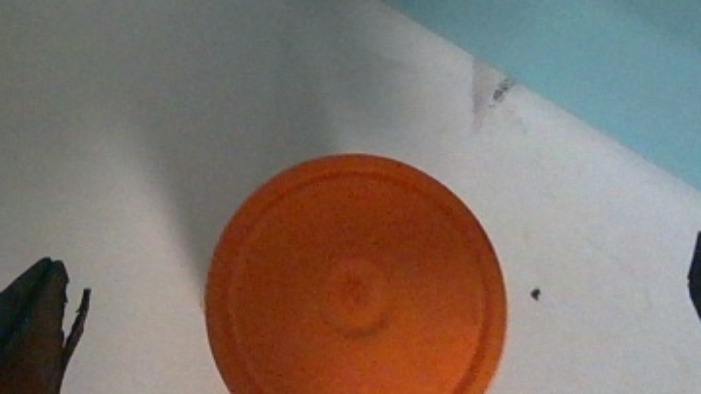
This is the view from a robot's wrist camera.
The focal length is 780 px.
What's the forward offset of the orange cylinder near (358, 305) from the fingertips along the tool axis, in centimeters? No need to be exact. Approx. 1 cm
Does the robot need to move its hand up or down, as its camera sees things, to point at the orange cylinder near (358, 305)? Down
